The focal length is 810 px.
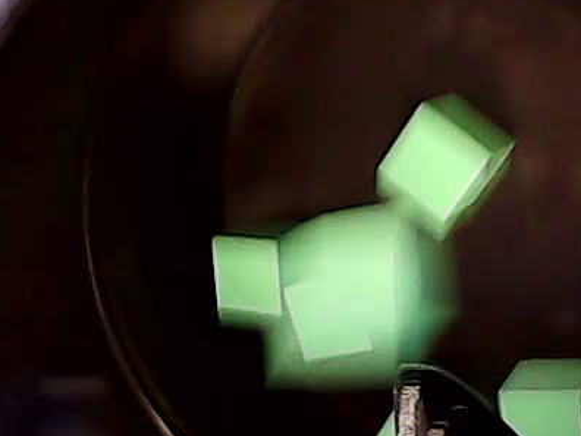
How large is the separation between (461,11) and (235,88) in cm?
6.7

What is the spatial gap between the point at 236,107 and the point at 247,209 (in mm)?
30

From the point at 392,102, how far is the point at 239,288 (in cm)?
6.4

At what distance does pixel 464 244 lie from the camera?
0.668 ft

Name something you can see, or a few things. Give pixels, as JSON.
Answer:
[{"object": "blurred cube", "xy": [351, 294]}]

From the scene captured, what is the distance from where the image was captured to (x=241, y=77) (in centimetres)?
22.1

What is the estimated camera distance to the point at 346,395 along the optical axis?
0.220 meters

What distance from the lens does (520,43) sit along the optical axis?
0.189m

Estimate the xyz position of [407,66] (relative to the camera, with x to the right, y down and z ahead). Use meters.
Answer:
(0.030, -0.039, 0.204)

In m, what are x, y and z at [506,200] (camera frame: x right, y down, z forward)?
(0.054, -0.004, 0.198)

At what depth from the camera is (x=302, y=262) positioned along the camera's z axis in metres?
0.208

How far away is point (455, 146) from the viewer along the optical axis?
0.615 feet

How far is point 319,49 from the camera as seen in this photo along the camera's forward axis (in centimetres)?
21.4

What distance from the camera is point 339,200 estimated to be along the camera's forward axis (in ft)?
0.718

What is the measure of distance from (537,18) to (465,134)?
0.115ft
